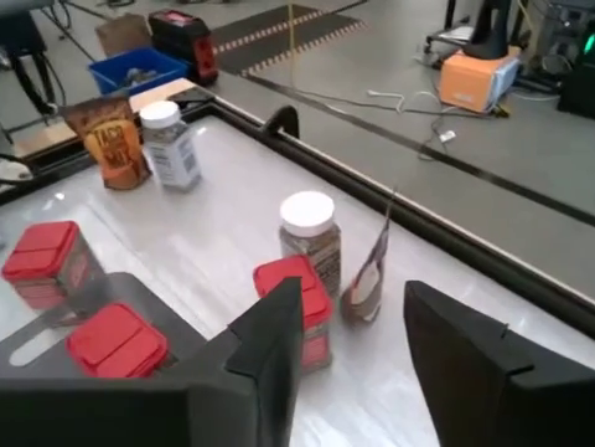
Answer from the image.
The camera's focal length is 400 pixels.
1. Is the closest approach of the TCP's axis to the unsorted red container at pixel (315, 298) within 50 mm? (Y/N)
N
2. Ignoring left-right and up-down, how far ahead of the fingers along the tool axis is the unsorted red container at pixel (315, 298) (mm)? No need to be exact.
166 mm
